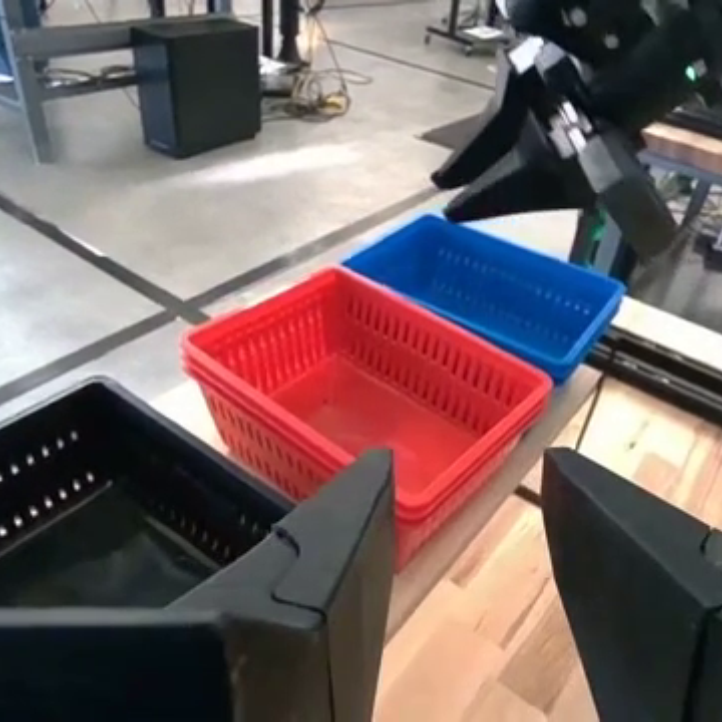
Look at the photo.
Prompt: What is the depth value of the black basket @ (55,510)? Answer in a sentence.
Response: The camera sees the black basket @ (55,510) at a depth of 29.7 centimeters.

Prompt: Which way must you shift to be aligned with the black basket @ (55,510): left or right? Answer in a sentence.
Response: Relative to the end effector, the black basket @ (55,510) falls on the left.

Prompt: Homework: in the wrist camera image, how far above or below the gripper axis is the black basket @ (55,510)? Answer in a sentence.
Response: The gripper's vertical error to the black basket @ (55,510), expressed in its own frame, is 10.8 centimeters down.

